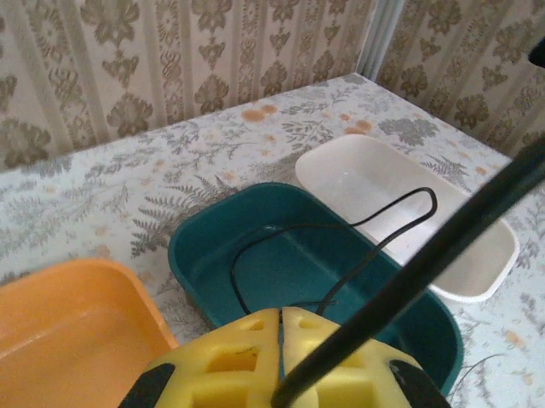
<question>depth from camera for the spot at pixel (335,280)
Answer in centimetres.</question>
<answer>The spot at pixel (335,280) is at a depth of 35.5 cm.</answer>
<question>How far away does the spot at pixel (438,297) sit from the point where this was shot, in centimetres?</question>
<answer>The range from the camera to the spot at pixel (438,297) is 29.0 cm.</answer>
<question>Which would the camera see as farther away: the spot at pixel (435,23) or the spot at pixel (138,48)?</question>
<answer>Between the spot at pixel (435,23) and the spot at pixel (138,48), the greater distance from the camera belongs to the spot at pixel (435,23).</answer>
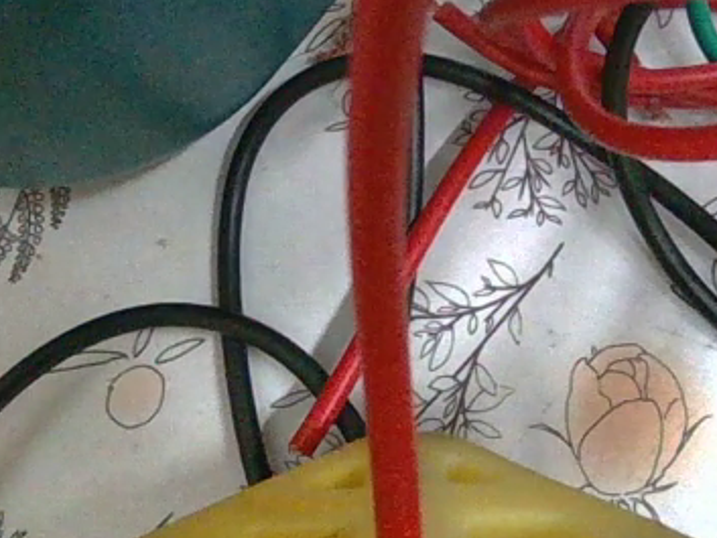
<question>depth from camera for the spot at pixel (433,362)
Answer in centimetres.</question>
<answer>The spot at pixel (433,362) is at a depth of 10.8 cm.</answer>
<question>How far away does the spot at pixel (29,279) sit from the point where this was shot, in centimetres?</question>
<answer>The range from the camera to the spot at pixel (29,279) is 11.5 cm.</answer>
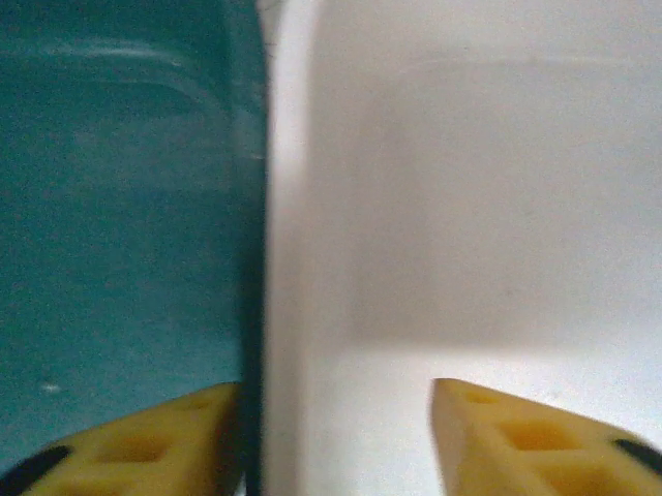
<question>depth from camera for the spot at pixel (206,120)
Answer in centimetres.</question>
<answer>The spot at pixel (206,120) is at a depth of 13.9 cm.</answer>
<question>How far away does the spot at pixel (79,358) sit from the point where this was shot, in centimetres?</question>
<answer>The range from the camera to the spot at pixel (79,358) is 13.6 cm.</answer>
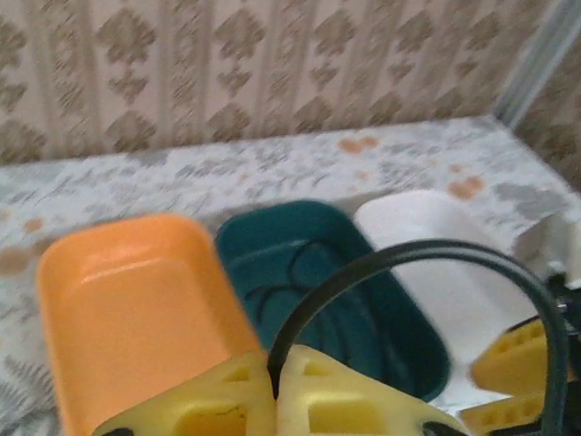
<question>depth from camera for the spot at pixel (459,209)
Answer in centimetres.</question>
<answer>The spot at pixel (459,209) is at a depth of 58.5 cm.</answer>
<question>How far away does the spot at pixel (187,38) sit from the point where this was shot, in centimetres?</question>
<answer>The range from the camera to the spot at pixel (187,38) is 55.5 cm.</answer>
